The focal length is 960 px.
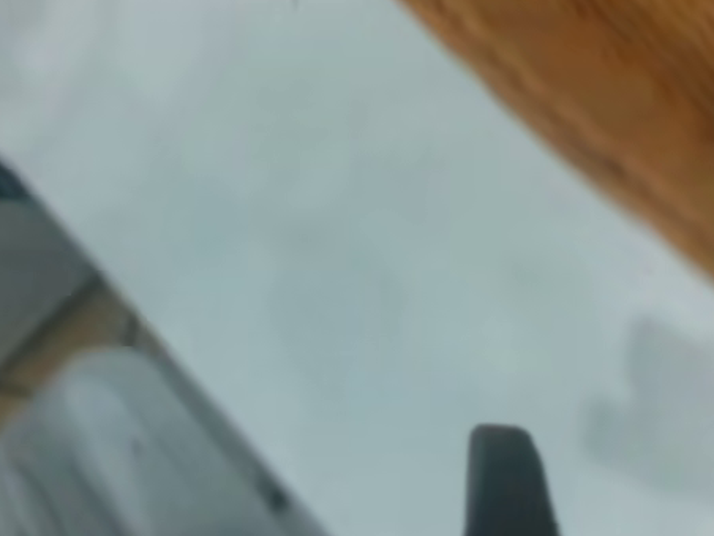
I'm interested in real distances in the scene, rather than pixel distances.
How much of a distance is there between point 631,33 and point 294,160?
145 millimetres

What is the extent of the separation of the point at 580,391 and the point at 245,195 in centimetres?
16.3

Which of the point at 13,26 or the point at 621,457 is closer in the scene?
the point at 621,457

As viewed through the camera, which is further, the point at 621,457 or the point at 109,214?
the point at 109,214

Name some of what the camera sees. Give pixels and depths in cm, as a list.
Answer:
- basket (601, 22): 34.7 cm

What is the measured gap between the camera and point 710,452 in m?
0.35

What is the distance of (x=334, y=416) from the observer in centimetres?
40.5

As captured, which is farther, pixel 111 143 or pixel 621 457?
pixel 111 143

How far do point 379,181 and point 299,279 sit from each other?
55mm

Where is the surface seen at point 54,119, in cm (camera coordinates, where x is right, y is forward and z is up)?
(-14.3, 45.4, 7.0)

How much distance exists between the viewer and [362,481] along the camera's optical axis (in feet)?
1.31

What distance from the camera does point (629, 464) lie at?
365 mm

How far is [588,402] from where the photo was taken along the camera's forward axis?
36.9 cm

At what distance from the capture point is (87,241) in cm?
44.6

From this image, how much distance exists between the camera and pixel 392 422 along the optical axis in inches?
15.59

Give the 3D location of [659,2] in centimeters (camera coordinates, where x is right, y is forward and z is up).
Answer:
(10.6, 34.0, 9.3)

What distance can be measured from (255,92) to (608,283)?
6.68 inches

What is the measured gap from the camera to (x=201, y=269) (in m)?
0.43
